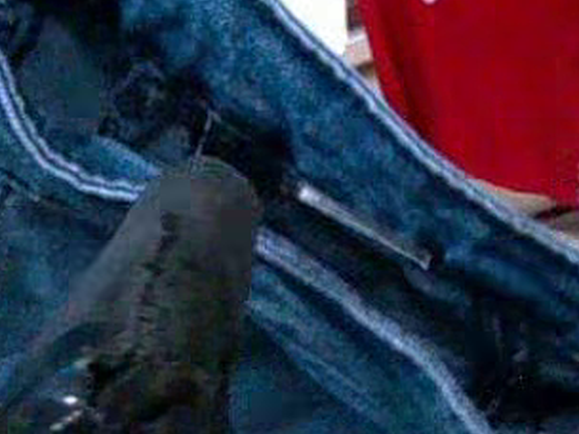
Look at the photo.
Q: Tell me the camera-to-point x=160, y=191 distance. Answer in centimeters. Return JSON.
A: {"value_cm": 8.9}
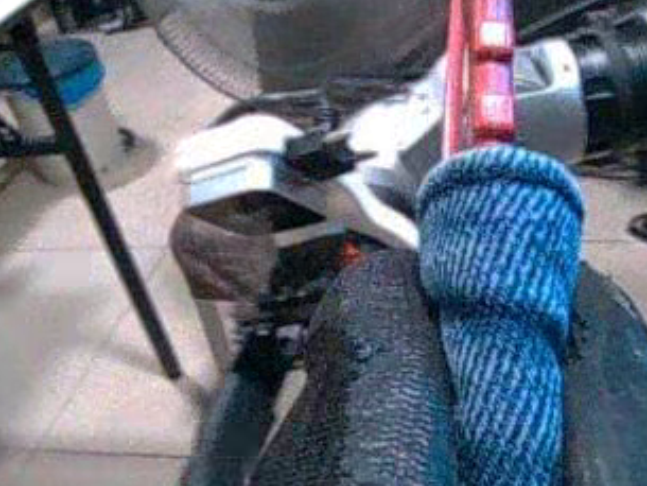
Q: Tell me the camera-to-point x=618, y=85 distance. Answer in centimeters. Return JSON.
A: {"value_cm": 33.4}
